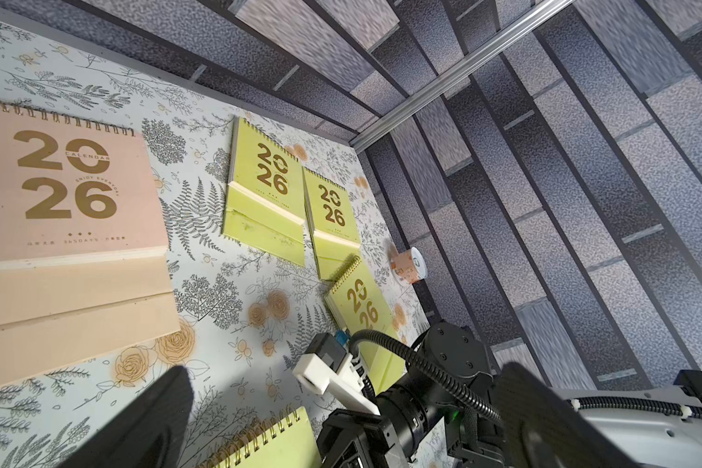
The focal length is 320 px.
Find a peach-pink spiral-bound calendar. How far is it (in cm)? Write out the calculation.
Position in the image: (53, 280)
Opposite edges: (56, 113), (57, 367)
Size in the image = sqrt((57 - 56)**2 + (367 - 113)**2) = 254 px
Actual size ~ 21.1 cm
Depth = focal length * actual size / size in the image = 320 * 21.1 / 254 = 26.6 cm
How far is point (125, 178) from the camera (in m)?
0.327
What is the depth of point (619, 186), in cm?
68.5
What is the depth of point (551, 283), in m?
0.741
